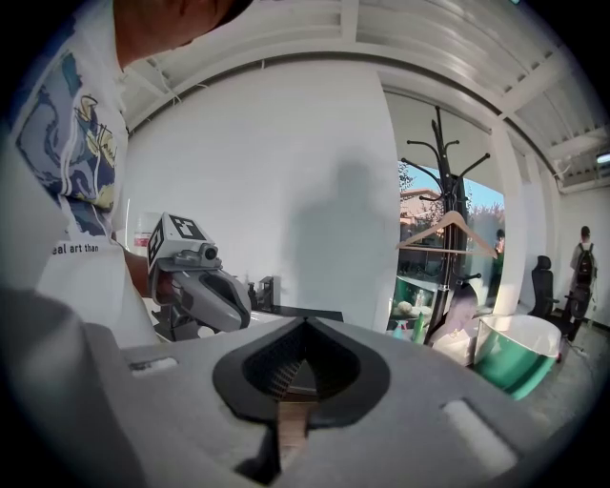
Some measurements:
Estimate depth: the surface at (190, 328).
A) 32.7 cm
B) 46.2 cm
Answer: B) 46.2 cm
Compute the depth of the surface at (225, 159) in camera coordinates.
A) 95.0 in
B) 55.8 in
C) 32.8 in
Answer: C) 32.8 in
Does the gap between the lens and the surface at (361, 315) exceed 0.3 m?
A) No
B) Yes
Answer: B) Yes
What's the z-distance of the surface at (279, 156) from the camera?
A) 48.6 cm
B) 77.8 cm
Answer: B) 77.8 cm
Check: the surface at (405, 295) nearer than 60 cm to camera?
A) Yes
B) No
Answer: B) No
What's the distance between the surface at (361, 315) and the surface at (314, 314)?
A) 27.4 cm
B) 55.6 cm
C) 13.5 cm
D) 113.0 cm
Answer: A) 27.4 cm
